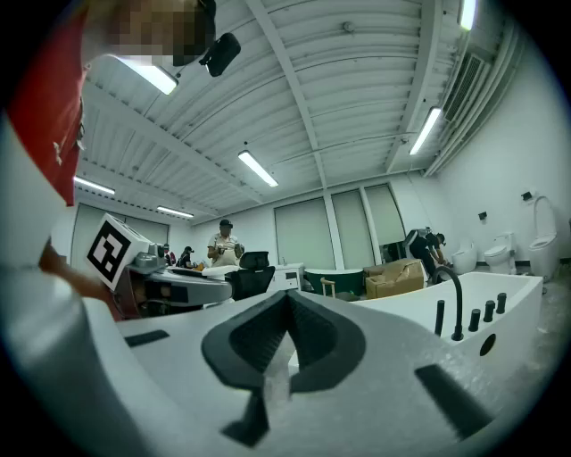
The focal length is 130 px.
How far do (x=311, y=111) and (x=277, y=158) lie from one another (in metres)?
1.113

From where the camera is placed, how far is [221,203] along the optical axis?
407.8 centimetres

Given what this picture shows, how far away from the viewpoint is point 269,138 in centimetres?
198.1

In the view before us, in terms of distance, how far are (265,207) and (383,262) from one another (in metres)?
3.573

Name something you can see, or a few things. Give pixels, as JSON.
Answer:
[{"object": "bathtub", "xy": [500, 298]}]

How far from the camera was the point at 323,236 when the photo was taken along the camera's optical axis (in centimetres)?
343.1

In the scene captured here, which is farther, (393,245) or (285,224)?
(285,224)

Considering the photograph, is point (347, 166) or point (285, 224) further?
point (285, 224)

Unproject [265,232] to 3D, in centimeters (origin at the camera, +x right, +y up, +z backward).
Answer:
(-61.9, -21.1, -395.9)

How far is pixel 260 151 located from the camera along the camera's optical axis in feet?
7.338

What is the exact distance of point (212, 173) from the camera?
2330 millimetres

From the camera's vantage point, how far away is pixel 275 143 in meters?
2.092

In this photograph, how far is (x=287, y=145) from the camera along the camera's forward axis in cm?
218.0

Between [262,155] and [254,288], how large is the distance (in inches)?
88.20

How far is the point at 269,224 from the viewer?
3.957 meters

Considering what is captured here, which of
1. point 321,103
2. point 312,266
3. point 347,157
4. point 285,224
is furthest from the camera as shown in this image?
point 285,224

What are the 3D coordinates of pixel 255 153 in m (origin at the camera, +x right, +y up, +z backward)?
(-0.564, 1.316, -2.282)

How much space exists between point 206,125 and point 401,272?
3.487m
